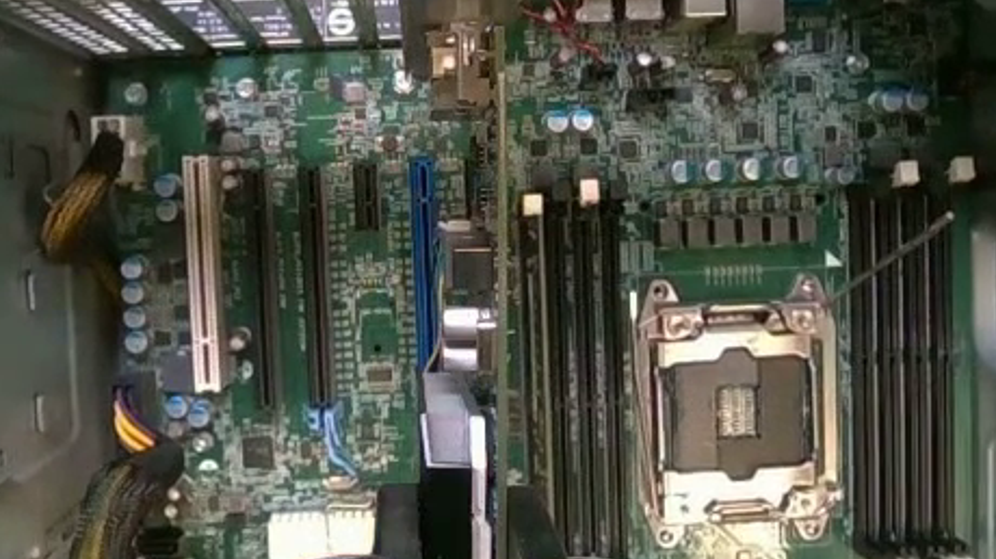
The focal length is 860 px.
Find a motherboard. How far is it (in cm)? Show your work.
Location: (732, 252)
Edges: (119, 330), (968, 313)
Span in pixels = √((968 − 119)² + (330 − 313)²) = 849 px
Physical span ≈ 31.9 cm
Depth = focal length × physical span ÷ span in pixels = 860 × 31.9 ÷ 849 = 32.3 cm
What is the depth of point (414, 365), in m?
0.314
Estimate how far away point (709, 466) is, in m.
0.321
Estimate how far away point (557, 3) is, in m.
0.289
